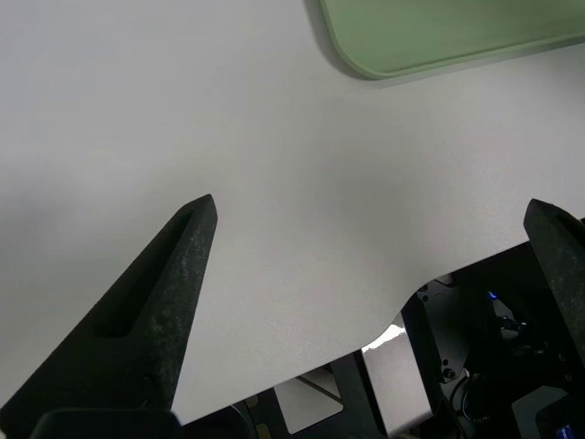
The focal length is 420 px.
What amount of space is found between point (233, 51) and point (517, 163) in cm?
22.2

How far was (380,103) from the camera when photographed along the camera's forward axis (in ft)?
0.93

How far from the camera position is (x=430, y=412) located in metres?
0.39

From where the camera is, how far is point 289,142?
0.879 feet

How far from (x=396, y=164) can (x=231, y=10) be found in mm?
144

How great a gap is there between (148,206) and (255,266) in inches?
2.80

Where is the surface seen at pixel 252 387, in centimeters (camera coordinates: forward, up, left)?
(25.5, -10.2, 2.4)

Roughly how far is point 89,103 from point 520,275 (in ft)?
1.26

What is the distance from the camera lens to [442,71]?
0.964ft

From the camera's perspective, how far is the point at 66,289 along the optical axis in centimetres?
23.8

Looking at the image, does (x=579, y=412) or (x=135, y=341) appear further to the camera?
(x=579, y=412)

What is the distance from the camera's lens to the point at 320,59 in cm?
27.5

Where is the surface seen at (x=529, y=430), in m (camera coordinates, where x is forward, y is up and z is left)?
(0.381, -0.207, -0.233)

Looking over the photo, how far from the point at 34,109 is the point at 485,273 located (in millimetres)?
373

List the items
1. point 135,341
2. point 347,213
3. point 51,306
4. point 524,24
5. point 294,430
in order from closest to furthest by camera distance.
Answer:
point 135,341 → point 51,306 → point 347,213 → point 524,24 → point 294,430

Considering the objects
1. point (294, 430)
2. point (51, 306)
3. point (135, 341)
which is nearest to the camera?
point (135, 341)

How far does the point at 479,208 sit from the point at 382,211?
3.11 inches

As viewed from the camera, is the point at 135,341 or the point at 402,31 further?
the point at 402,31

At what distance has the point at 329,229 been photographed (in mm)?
271

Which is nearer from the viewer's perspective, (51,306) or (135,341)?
(135,341)

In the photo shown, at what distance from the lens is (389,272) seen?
0.28m

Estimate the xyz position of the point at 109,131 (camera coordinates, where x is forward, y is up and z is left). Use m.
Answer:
(0.247, 0.050, 0.102)

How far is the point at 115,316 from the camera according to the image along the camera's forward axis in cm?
8.5
